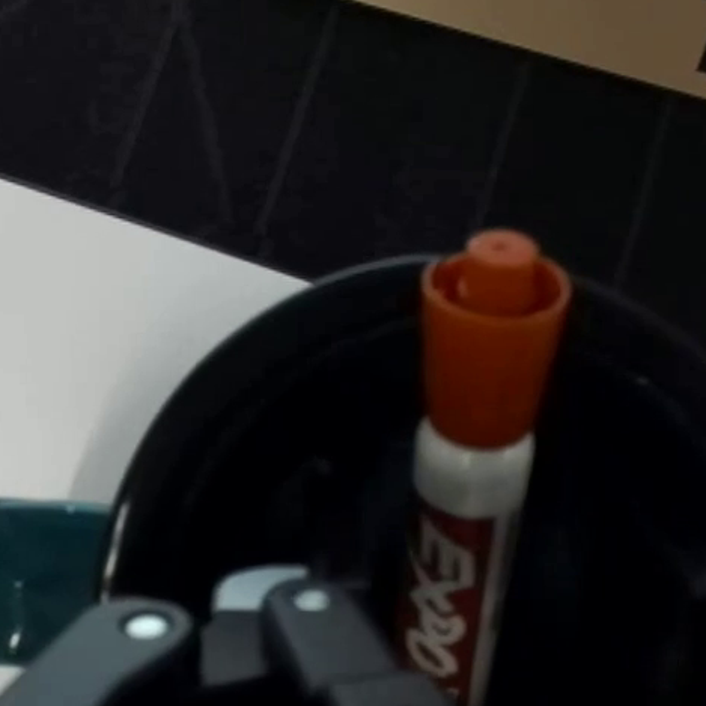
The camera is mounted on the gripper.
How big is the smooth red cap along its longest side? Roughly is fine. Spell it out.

three centimetres

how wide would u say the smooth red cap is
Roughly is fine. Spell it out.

two centimetres

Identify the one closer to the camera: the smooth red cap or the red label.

the smooth red cap

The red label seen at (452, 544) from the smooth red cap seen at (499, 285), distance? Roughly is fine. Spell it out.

four centimetres

